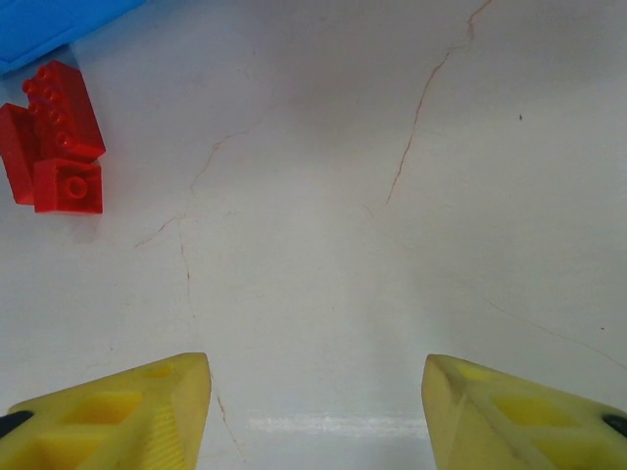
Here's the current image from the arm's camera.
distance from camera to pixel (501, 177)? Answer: 16.2 centimeters.
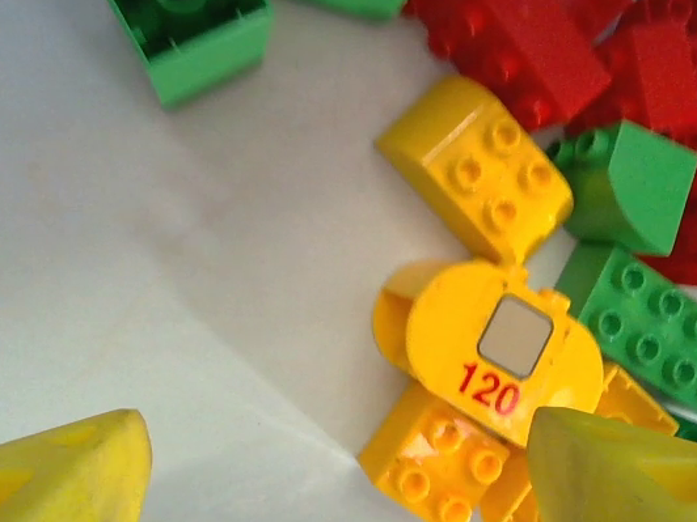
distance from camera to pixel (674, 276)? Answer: 17.2 centimeters.
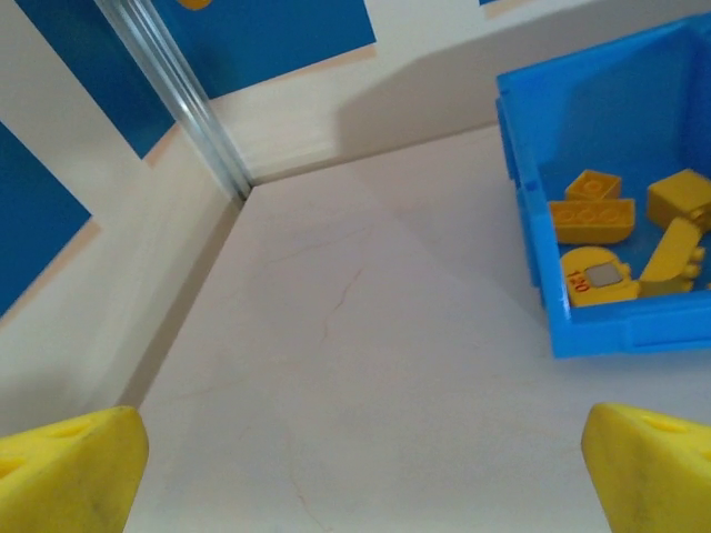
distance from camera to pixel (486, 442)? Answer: 27.5 centimeters.
